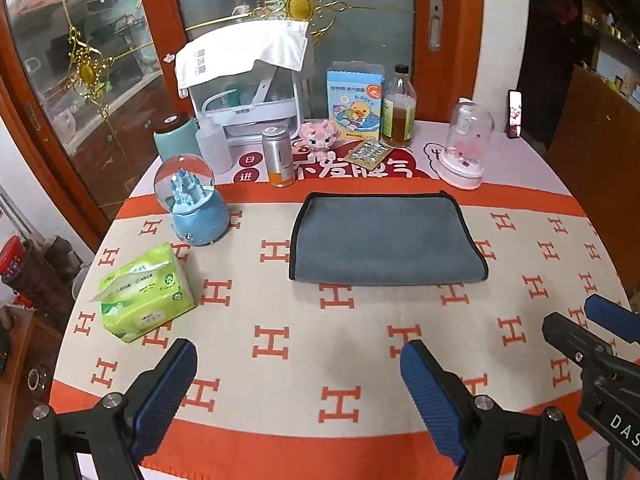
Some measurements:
- Quick one: tapping the green tissue pack at (147,292) to move it nearer the silver can at (275,139). left or right side, as seen in the image?
Options: left | right
- left
- To shift the view from the silver can at (275,139) toward the green tissue pack at (147,292), should the camera pan left or right?
Options: right | left
- left
